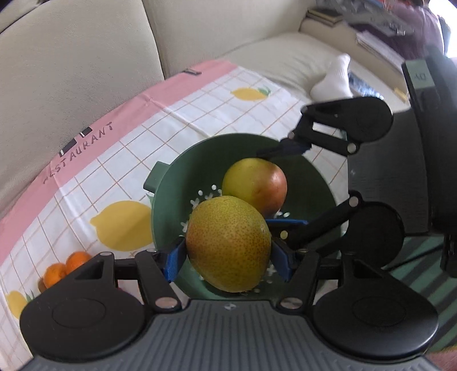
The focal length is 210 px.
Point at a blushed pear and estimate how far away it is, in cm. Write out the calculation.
Position in the image: (254, 185)
Edges: (228, 168), (285, 199)
Size in the image = √((285 - 228)² + (199 - 168)²) = 65 px
Actual size ≈ 6.7 cm
Distance from the camera = focal length · actual size / size in the image = 210 · 6.7 / 65 = 21.6 cm
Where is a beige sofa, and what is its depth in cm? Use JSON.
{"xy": [71, 71], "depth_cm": 27.3}
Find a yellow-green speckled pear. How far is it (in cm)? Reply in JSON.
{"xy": [228, 243], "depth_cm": 11.9}
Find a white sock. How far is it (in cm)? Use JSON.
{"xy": [334, 77], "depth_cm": 45.4}
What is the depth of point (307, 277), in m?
0.076
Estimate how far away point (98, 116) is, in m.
0.366
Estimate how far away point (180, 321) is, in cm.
5.1
